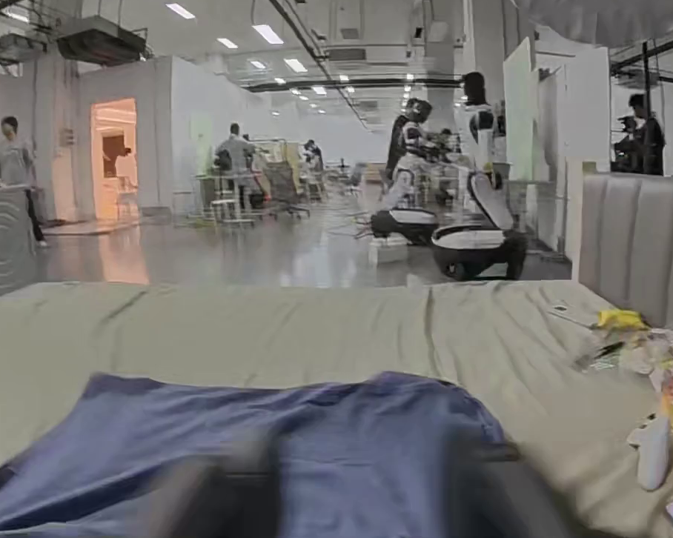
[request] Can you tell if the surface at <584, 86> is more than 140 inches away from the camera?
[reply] no
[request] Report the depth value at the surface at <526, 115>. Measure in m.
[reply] 3.69 meters
